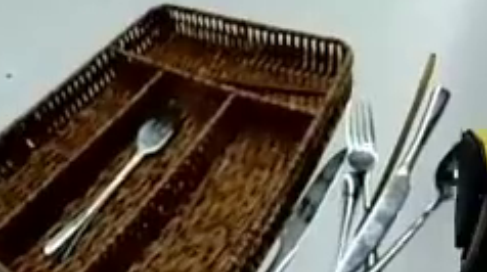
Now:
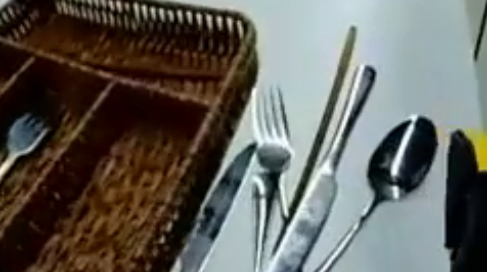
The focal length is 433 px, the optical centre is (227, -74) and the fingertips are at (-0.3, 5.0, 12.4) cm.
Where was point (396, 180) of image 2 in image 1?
[456, 181]
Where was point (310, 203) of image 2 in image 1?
[387, 198]
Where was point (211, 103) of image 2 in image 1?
[316, 113]
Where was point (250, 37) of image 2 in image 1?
[348, 60]
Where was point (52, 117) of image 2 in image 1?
[175, 122]
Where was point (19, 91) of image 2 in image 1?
[147, 98]
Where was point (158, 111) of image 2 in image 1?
[268, 119]
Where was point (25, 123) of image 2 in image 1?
[152, 126]
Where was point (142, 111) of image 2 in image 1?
[254, 118]
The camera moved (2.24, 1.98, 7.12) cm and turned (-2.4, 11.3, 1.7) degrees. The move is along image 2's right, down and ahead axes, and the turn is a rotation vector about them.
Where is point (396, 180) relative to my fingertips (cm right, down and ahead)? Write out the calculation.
Match in image 1: (456, 181)
Lens distortion: too large to triangulate
Estimated depth ≈ 23.3 cm
Right of the camera ≈ 11.1 cm
Down from the camera ≈ 16.6 cm
From the fingertips = (right, down, depth) - fingertips = (11.1, 16.6, 23.3) - (-0.3, 5.0, 12.4) = (11.4, 11.6, 10.9) cm
If I closed now, would that point be between the fingertips? no
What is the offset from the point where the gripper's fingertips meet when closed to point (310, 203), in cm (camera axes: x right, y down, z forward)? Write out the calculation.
Match in image 1: (387, 198)
Lens distortion: too large to triangulate
Estimated depth ≈ 24.2 cm
Right of the camera ≈ 5.5 cm
Down from the camera ≈ 18.5 cm
From the fingertips = (right, down, depth) - fingertips = (5.5, 18.5, 24.2) - (-0.3, 5.0, 12.4) = (5.8, 13.5, 11.8) cm
If I closed now, would that point be between the fingertips? no
